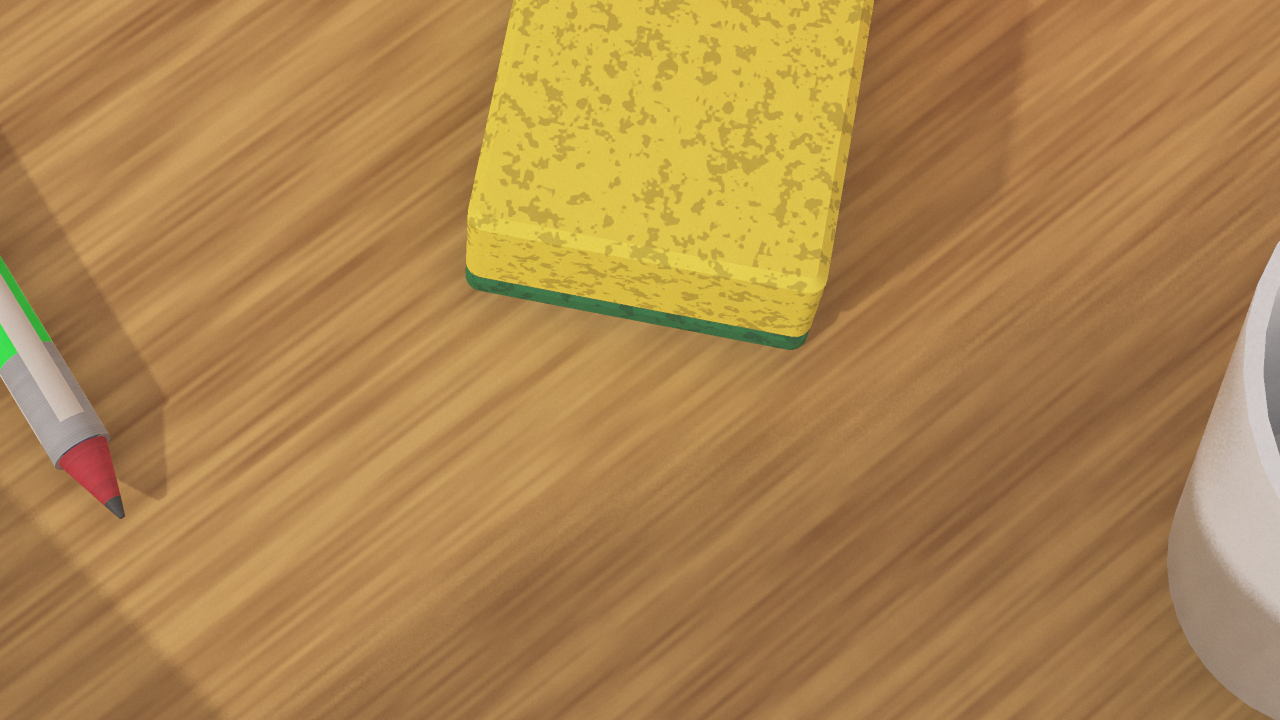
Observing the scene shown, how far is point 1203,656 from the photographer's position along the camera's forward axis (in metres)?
0.523

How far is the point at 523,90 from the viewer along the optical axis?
20.48 inches

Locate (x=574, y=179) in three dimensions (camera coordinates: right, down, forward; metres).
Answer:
(-0.011, -0.031, 0.515)

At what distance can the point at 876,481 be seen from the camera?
534mm

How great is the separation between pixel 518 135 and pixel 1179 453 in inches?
5.29

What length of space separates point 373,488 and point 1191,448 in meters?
0.149

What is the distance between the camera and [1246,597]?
1.561 feet

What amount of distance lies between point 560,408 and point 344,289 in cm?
4.5

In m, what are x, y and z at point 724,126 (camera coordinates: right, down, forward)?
(0.015, -0.041, 0.520)

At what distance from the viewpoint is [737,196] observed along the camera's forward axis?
1.693 feet

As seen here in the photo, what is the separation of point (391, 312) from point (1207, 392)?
5.93 inches

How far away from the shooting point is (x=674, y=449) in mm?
533

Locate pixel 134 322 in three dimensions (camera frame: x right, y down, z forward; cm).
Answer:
(-9.1, -0.7, 53.4)

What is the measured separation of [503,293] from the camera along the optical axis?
0.539m

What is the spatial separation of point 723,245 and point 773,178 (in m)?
0.016

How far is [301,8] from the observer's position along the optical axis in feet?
1.830

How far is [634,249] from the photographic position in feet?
1.680

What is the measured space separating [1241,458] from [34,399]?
0.210m
